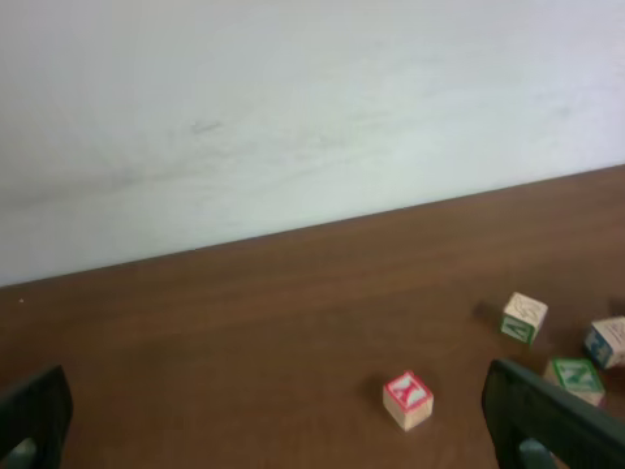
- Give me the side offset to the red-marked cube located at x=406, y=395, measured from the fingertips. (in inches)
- Estimate: 4.2 in to the right.
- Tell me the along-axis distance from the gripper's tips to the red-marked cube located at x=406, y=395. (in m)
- Around 0.190 m forward.
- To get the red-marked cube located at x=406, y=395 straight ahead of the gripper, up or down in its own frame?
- You'd move down.
